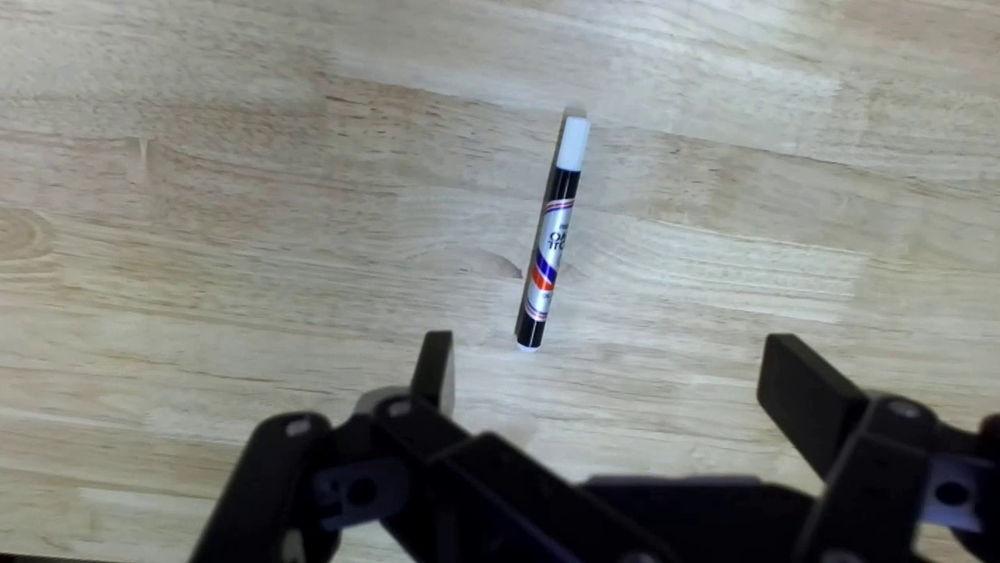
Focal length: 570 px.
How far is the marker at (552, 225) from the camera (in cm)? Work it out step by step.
Actual span ≈ 14.6 cm
Edges: (525, 350), (577, 117)
Span in pixels = √((577 − 525)² + (350 − 117)²) = 239 px
Depth = focal length × actual span ÷ span in pixels = 570 × 14.6 ÷ 239 = 34.8 cm
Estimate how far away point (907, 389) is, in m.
0.409
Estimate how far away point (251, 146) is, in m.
0.325
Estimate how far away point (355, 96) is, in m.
0.317
